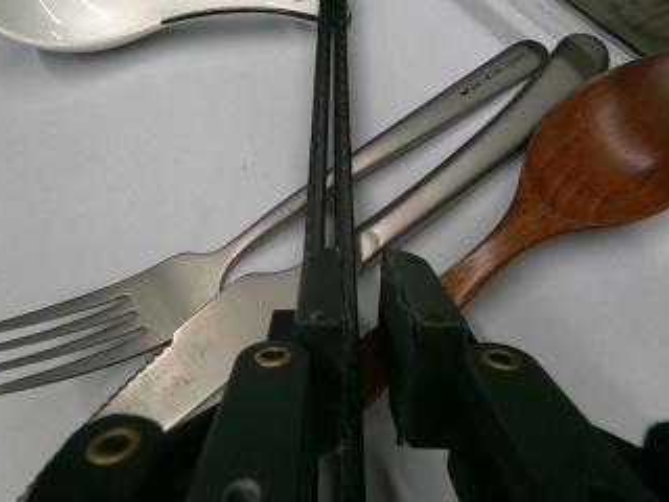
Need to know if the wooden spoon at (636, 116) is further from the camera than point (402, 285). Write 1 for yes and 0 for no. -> 1
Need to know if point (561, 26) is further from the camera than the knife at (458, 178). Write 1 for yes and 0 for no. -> 1
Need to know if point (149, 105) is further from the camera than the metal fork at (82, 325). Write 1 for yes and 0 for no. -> 1
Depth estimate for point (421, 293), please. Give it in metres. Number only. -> 0.078
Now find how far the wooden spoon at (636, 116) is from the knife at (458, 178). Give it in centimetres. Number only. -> 4.9
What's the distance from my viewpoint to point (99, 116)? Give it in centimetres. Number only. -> 15.9
